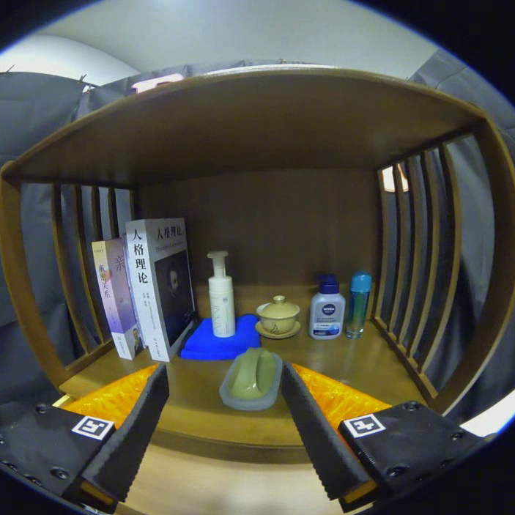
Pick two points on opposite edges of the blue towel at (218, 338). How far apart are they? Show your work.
Physical span: about 12.8 cm
Endpoints: (185, 342), (258, 334)
Span in pixels = sqrt((258 - 185)^2 + (342 - 334)^2) = 73 px
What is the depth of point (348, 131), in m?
0.204
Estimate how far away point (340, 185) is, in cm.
41.3
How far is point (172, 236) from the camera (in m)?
0.410
